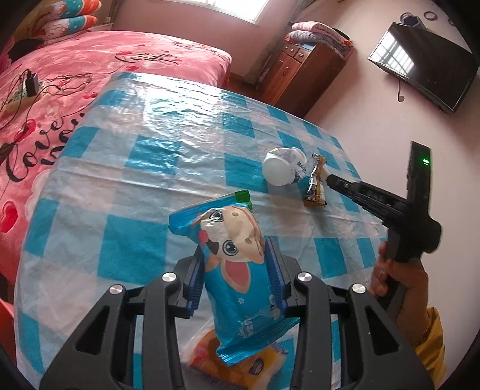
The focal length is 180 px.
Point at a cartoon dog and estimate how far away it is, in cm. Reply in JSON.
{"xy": [230, 232], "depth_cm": 10.2}
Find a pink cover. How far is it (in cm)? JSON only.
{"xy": [207, 69], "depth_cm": 69.4}
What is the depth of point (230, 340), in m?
0.075
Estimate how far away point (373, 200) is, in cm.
15.7
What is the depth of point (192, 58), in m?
0.717
